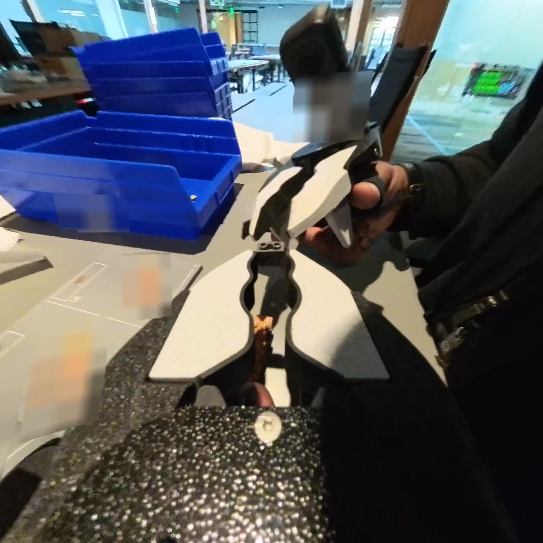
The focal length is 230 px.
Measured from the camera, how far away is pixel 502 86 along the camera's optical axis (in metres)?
3.003

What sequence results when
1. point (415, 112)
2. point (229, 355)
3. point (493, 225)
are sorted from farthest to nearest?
point (415, 112) > point (493, 225) > point (229, 355)

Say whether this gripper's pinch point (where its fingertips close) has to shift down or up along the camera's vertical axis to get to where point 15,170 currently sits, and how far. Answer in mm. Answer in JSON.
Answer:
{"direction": "up", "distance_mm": 107}

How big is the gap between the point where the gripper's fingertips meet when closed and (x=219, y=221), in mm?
230

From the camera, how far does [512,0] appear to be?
2.648 metres

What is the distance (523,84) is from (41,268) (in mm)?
4948

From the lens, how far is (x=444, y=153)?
3.102 metres

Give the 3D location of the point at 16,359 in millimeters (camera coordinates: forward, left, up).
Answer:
(185, 208, -72)

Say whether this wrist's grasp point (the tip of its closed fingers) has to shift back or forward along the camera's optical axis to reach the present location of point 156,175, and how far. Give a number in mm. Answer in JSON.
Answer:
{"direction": "forward", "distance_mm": 98}

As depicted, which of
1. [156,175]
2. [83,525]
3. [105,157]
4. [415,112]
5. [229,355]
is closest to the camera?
[83,525]

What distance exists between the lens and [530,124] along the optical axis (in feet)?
0.758

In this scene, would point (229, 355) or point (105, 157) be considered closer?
point (229, 355)

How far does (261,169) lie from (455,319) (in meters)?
0.437

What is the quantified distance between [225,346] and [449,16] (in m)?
5.365

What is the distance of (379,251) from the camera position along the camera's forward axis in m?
0.311

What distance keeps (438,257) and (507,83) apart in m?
4.636

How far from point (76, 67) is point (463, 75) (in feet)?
15.314

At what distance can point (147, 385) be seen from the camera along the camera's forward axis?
0.198ft

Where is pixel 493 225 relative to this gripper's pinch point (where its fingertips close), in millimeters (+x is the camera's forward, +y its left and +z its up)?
(43, -182, 27)

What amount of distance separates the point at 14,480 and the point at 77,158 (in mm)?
269

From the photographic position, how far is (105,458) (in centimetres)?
4.4

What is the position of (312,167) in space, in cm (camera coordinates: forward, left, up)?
(20.6, -3.7, 9.5)

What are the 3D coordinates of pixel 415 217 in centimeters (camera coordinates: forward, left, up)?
(27.3, -17.2, 6.5)

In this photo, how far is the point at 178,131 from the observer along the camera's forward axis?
40.0cm

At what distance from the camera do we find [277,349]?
204mm

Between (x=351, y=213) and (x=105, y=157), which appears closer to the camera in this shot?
(x=351, y=213)
